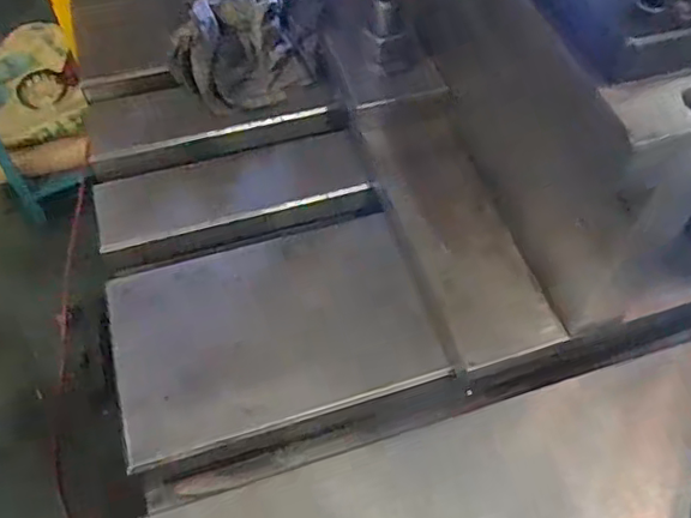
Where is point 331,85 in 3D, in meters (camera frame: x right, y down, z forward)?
(-0.012, -0.164, 0.637)

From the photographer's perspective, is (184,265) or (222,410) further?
(184,265)

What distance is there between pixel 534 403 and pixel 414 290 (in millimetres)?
121

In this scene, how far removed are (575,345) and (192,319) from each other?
0.898 feet

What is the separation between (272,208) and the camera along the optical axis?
0.58 meters

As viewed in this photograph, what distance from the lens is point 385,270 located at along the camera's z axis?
20.80 inches

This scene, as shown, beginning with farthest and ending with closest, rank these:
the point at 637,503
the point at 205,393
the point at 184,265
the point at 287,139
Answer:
the point at 287,139 → the point at 184,265 → the point at 205,393 → the point at 637,503

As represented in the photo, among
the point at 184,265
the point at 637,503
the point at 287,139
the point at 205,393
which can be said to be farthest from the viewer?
the point at 287,139

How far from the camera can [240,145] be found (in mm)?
606

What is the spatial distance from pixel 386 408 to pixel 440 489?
6.5cm

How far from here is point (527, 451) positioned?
1.447ft

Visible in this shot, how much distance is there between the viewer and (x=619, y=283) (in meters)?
0.47

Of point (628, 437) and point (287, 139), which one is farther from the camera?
point (287, 139)

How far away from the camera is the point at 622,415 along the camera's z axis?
45.4cm

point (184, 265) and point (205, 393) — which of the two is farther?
point (184, 265)

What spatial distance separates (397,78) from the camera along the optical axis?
564mm

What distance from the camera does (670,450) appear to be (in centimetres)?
45.0

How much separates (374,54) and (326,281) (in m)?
0.20

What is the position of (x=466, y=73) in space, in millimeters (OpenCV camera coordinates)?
(101, -154, 557)

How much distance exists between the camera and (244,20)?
619mm

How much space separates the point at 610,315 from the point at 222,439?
0.28 meters

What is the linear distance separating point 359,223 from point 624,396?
0.771ft

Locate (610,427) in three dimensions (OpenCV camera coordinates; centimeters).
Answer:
(17.6, 11.2, 44.9)
